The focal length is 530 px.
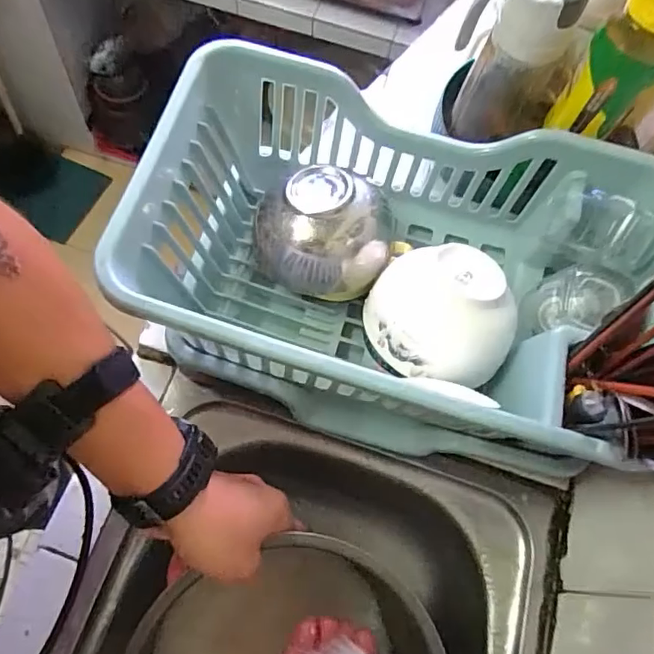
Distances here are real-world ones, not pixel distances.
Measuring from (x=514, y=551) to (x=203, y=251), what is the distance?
406 millimetres

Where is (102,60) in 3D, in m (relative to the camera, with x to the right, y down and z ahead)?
(-0.545, -0.644, 1.264)

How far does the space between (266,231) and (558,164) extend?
0.268m

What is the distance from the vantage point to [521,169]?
1.629ft

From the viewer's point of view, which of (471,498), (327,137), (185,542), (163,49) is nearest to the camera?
(185,542)

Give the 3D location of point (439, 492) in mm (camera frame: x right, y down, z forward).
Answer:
(110, 162, 519)

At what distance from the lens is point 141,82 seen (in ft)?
4.308

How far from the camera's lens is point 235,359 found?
0.462 metres

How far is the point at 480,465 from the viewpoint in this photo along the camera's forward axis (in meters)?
0.519

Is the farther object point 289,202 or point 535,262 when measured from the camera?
point 535,262

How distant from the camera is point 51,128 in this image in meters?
1.406

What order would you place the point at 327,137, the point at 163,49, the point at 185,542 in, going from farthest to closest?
the point at 163,49 > the point at 327,137 > the point at 185,542

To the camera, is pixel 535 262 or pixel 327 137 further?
pixel 327 137

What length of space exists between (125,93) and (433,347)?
1217mm

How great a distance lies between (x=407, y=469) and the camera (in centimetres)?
52.0

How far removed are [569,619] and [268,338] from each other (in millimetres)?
367

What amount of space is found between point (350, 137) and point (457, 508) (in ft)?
1.215

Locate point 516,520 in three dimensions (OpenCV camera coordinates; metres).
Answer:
(0.181, 0.186, 0.512)

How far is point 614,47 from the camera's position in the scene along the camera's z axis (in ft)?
1.437

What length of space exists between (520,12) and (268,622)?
57.3cm

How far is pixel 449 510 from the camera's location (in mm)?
517

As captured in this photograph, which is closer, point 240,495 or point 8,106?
point 240,495

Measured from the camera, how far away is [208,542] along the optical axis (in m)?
0.325
